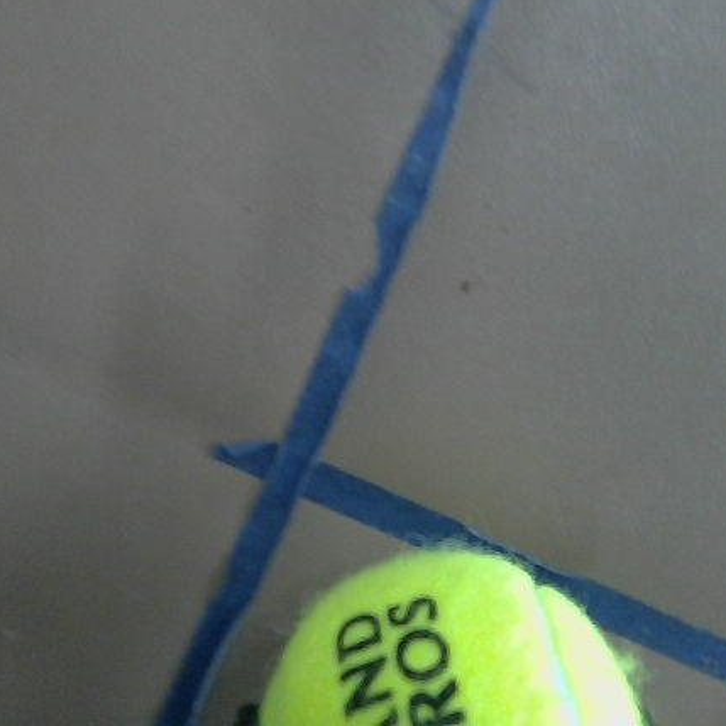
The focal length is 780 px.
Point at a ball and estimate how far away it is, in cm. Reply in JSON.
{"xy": [432, 637], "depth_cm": 13.8}
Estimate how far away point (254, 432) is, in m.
0.190
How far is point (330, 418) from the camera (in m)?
0.190
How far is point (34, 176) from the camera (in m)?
0.187
